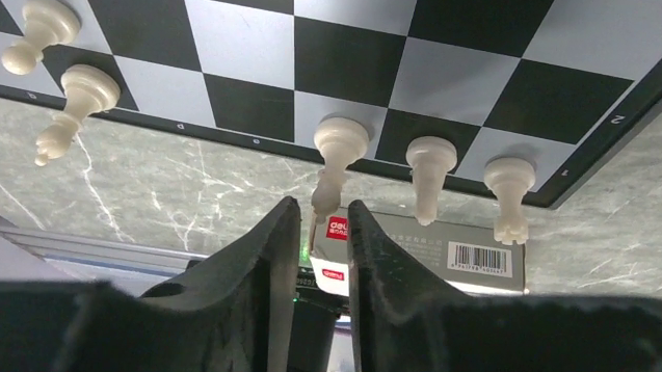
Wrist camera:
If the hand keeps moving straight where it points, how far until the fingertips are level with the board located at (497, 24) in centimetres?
1.6
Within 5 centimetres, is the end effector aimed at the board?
No.
